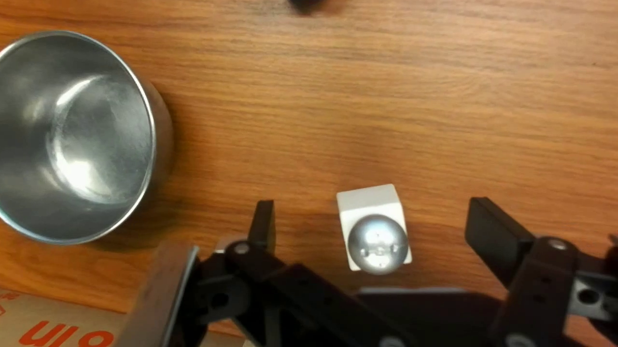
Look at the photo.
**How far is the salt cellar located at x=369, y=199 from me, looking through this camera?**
The depth is 19.0 centimeters.

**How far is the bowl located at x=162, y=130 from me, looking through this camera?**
The depth is 20.2 centimeters.

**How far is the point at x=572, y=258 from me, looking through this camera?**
The depth is 10.9 centimeters.

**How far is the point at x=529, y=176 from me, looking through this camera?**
The depth is 21.2 centimeters.

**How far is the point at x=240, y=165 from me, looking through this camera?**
The depth is 23.4 centimeters.

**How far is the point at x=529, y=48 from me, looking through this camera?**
The depth is 20.6 centimeters.

